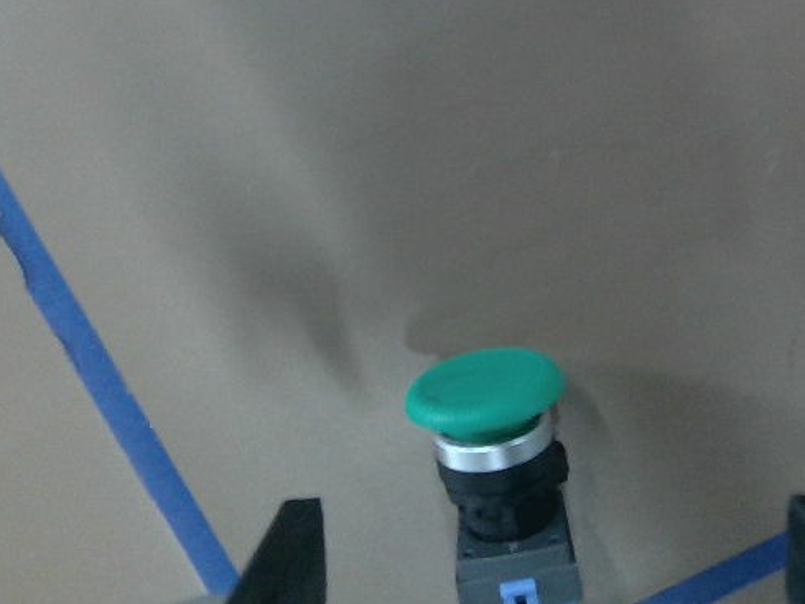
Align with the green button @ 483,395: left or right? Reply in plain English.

The answer is left.

